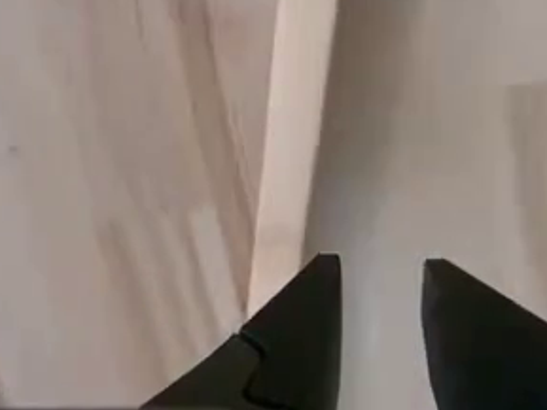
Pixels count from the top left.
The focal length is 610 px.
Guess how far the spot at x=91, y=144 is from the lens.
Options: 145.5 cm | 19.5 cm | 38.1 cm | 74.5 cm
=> 19.5 cm
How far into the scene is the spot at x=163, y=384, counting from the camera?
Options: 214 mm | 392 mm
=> 214 mm
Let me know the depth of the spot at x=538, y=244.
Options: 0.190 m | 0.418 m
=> 0.190 m
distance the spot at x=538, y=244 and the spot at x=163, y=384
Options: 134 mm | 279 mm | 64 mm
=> 134 mm
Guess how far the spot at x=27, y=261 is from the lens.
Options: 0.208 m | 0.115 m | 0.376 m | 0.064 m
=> 0.208 m
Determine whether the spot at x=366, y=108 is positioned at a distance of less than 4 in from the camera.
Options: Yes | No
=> No
